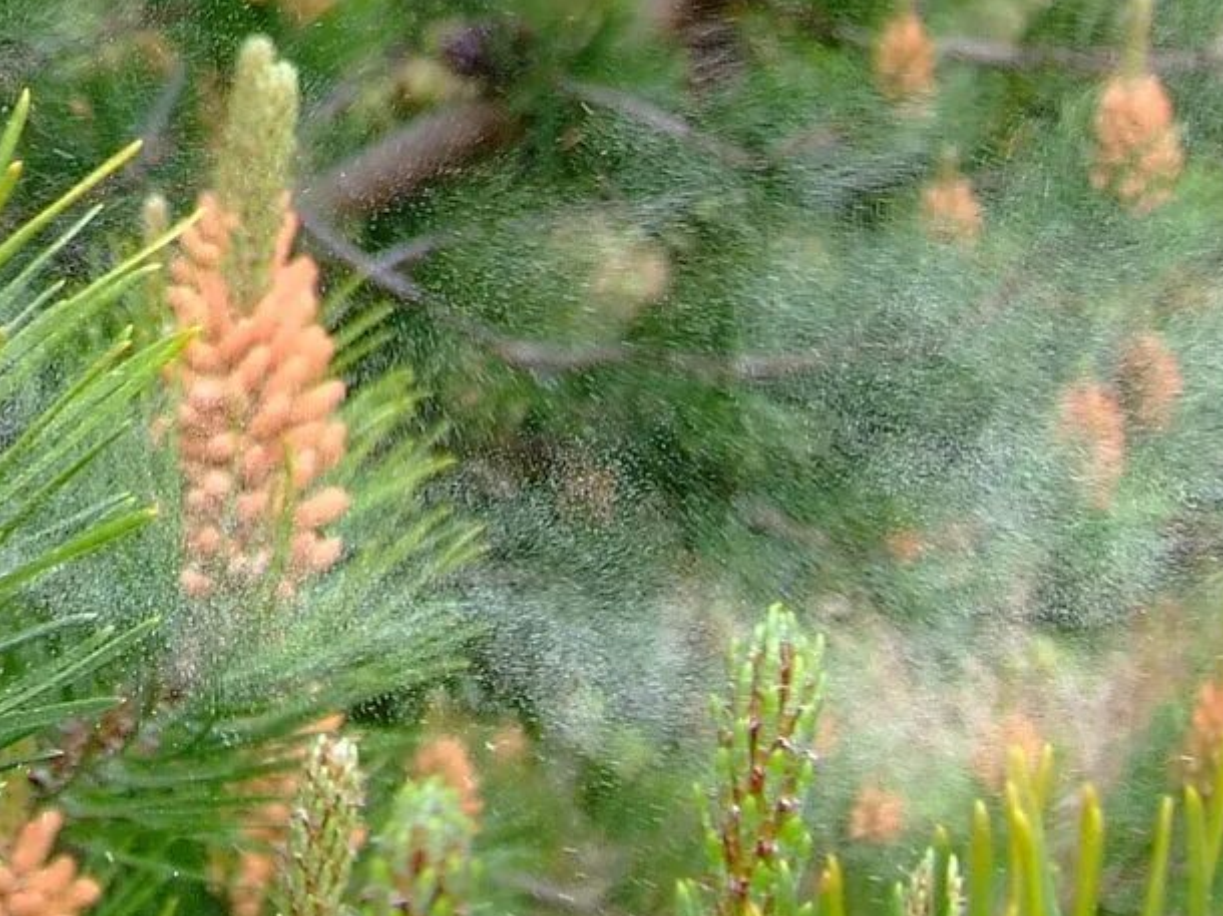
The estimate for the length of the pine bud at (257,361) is 6.6 cm.
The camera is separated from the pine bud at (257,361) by 40.3 cm.
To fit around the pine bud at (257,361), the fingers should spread 1.9 cm.
